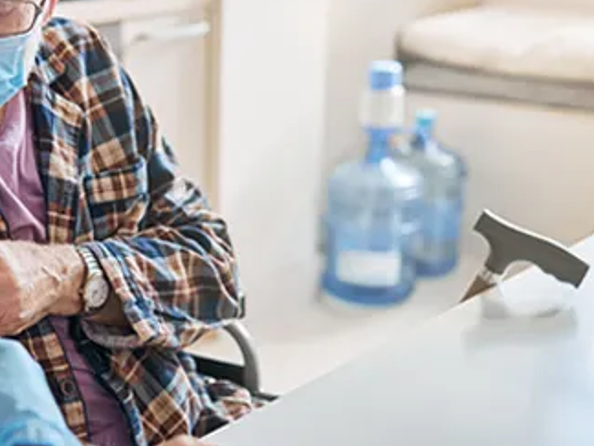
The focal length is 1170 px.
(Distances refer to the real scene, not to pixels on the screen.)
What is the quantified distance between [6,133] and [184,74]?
1359 millimetres

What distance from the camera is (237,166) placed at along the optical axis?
9.12ft

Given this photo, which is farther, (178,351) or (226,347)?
(226,347)

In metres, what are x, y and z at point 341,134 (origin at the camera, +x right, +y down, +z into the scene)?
(0.11, -0.24, 3.27)

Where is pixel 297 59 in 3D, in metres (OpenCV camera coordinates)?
(0.00, -0.40, 2.89)

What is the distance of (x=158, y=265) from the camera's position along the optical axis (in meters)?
1.25

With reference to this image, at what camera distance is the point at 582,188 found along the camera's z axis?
10.0 ft

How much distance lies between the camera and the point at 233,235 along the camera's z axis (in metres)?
2.82

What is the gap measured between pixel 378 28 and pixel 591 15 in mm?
560

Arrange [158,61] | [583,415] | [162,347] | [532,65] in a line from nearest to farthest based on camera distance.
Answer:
[583,415], [162,347], [158,61], [532,65]

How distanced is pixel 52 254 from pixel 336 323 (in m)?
1.84

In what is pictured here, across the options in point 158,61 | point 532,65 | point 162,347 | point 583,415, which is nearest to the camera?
point 583,415

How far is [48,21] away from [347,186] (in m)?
1.80

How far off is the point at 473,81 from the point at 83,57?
76.3 inches

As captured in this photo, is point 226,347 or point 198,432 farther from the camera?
point 226,347

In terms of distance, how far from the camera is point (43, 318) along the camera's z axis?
119 centimetres

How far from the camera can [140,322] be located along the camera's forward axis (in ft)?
3.96

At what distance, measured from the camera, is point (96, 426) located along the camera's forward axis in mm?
1229

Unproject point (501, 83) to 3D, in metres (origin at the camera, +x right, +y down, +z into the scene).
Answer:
(0.51, -0.36, 3.11)

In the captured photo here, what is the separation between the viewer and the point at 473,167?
3203 mm

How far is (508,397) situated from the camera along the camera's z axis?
1.02m

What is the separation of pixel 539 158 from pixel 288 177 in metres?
0.64

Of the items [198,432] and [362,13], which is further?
[362,13]
